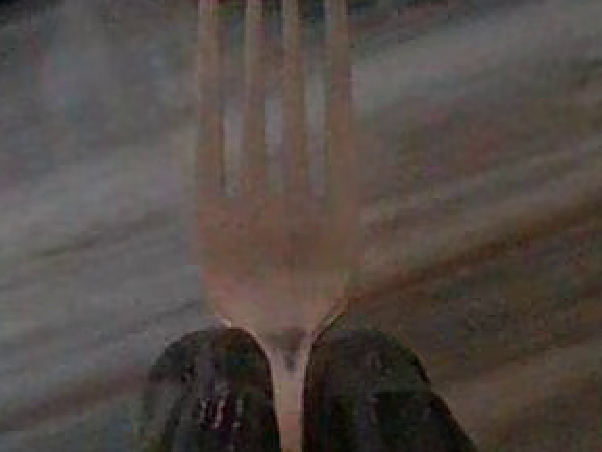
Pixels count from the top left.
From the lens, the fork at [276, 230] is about 0.120m away.
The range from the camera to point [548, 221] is 0.226m.
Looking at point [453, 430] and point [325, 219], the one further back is point [325, 219].
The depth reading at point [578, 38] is 0.310m.
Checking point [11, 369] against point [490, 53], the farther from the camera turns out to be point [490, 53].
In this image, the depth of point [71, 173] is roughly 0.305m.
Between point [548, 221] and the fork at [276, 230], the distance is 0.125m.
